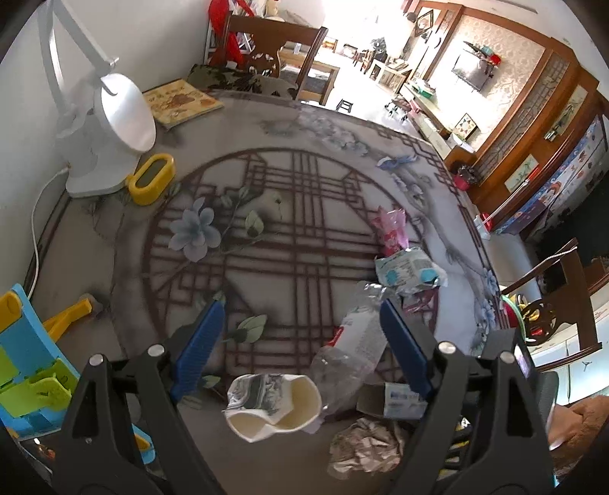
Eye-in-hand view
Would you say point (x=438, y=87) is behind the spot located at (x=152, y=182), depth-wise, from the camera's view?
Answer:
yes
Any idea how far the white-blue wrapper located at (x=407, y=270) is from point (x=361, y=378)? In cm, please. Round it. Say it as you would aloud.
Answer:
fifteen centimetres
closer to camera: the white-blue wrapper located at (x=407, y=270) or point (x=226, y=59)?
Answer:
the white-blue wrapper located at (x=407, y=270)
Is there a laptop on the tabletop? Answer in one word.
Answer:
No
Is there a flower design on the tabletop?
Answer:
Yes, a blue-grey flower
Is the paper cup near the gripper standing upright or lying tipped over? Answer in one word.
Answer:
Tipped
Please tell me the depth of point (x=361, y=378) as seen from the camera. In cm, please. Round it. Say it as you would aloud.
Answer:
nineteen centimetres
